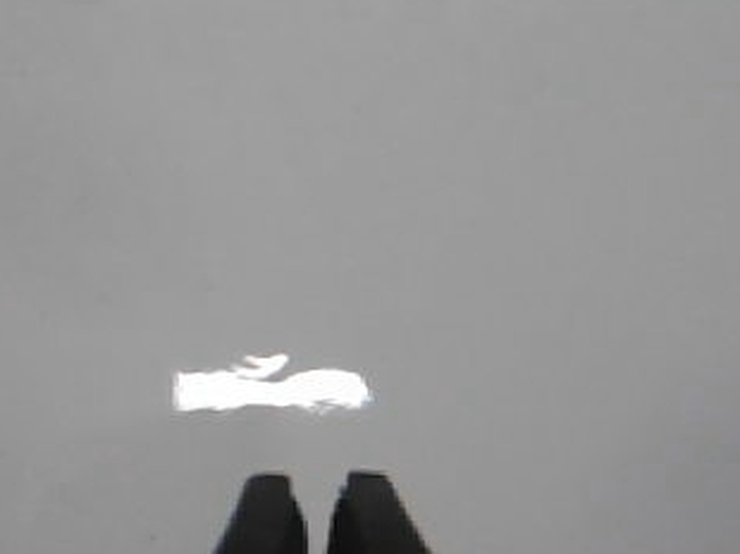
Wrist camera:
Q: How far away from the viewer does the surface at x=235, y=220 sit? I need it in m. A rough figure will do. Return JSON.
A: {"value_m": 0.16}
Q: Where along the depth axis is the surface at x=674, y=474, counting from the camera? I need it in m. A rough figure will do. Return JSON.
A: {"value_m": 0.18}
Q: Tell me how far into the scene the surface at x=593, y=259 sits, measured from the camera. I need it in m. A rough figure will do. Return JSON.
A: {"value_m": 0.17}
Q: How far is the surface at x=20, y=168 located from the surface at x=235, y=220? I need it in m. A rough figure will do. Return JSON.
A: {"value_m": 0.03}
